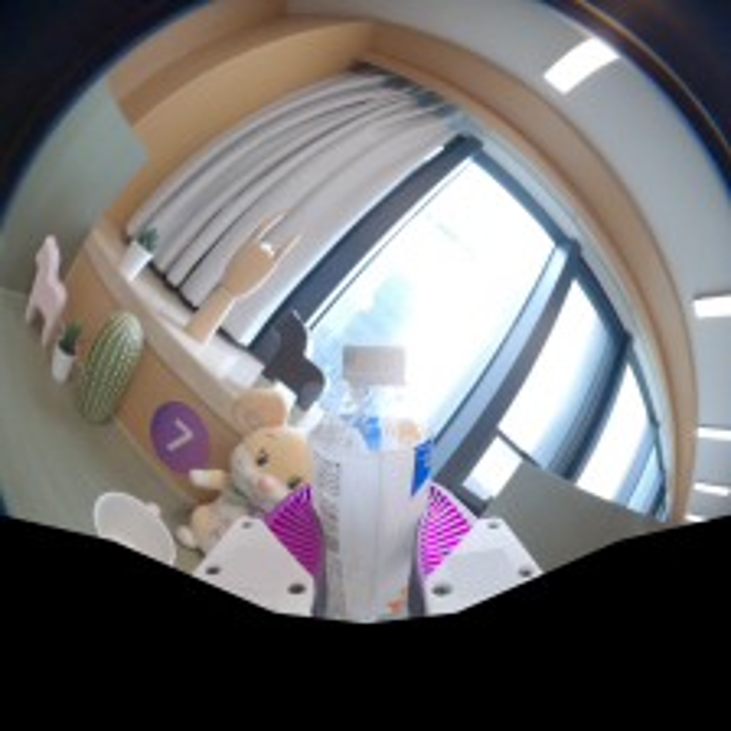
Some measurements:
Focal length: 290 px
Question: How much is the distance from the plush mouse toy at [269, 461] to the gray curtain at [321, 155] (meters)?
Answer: I'd say 0.849 m.

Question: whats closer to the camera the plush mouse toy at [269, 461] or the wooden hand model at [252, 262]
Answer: I'd say the plush mouse toy.

